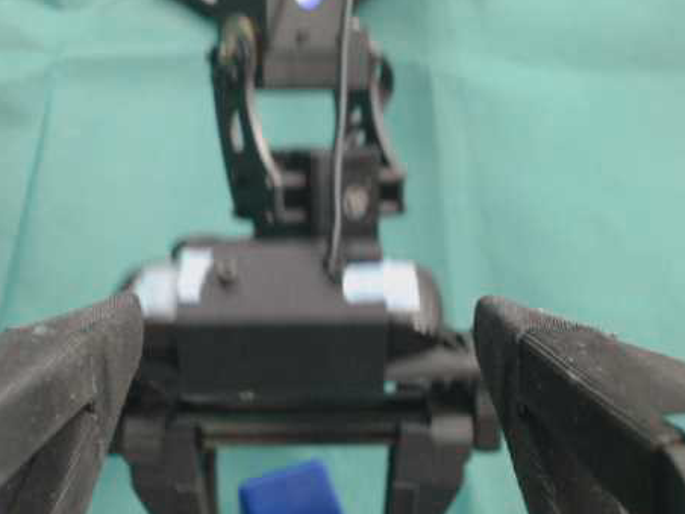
Of the two, point column 391, row 44 and point column 132, row 419, the farther is point column 391, row 44.
Between point column 670, row 508 and point column 514, row 479, the one closer to the camera is point column 670, row 508.
From point column 670, row 302 to point column 132, row 419 it is 0.353 metres.
From the lens, point column 640, row 246 is about 0.549 metres away.
From where the picture was taken, point column 670, row 302 is about 0.528 metres away.
Point column 9, row 323 appears at a camera distance of 0.490 metres.
